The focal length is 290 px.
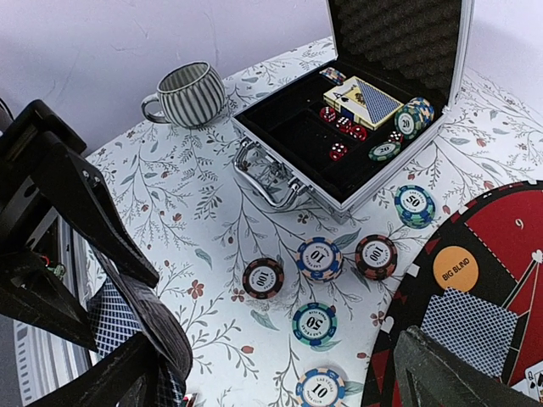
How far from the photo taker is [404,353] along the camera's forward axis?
8.8cm

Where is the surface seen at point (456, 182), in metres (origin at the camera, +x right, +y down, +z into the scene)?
(0.213, -0.022, 0.288)

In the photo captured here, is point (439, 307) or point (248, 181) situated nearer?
point (439, 307)

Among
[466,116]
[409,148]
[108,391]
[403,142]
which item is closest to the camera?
[108,391]

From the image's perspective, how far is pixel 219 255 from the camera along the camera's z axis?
0.30 meters

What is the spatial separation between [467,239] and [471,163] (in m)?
0.11

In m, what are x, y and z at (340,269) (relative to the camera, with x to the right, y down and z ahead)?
(0.062, 0.061, 0.254)

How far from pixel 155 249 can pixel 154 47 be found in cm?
37.8

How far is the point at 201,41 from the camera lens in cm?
49.0

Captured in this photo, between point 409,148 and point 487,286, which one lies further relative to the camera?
point 409,148

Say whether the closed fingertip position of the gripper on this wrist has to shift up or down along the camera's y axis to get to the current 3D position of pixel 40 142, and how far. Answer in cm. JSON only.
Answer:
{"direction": "up", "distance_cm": 7.9}

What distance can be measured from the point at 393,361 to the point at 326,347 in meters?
0.06

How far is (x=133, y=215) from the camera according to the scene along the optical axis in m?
0.35

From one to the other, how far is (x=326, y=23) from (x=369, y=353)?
2.158 ft

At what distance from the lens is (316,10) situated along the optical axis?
1.790 ft

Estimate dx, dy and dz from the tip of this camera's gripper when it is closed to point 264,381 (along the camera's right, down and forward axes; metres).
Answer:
(-0.009, 0.102, 0.122)

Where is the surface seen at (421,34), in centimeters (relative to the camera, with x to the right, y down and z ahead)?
(17.4, -19.7, 27.0)

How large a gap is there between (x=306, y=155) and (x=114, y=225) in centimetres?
25.0

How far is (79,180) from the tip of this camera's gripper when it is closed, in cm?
10.5

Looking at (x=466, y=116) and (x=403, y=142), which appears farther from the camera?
(x=466, y=116)

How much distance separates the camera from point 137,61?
1.492 feet

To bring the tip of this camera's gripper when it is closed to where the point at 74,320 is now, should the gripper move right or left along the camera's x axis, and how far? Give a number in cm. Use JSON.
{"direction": "left", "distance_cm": 10.0}

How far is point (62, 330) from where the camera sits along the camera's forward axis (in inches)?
3.97

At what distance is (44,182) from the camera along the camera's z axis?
0.10 metres

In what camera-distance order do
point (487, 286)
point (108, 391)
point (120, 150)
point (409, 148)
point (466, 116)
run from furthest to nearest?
point (120, 150) > point (466, 116) > point (409, 148) > point (487, 286) > point (108, 391)

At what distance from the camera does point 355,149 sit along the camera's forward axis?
12.54 inches

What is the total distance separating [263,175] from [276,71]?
9.64 inches
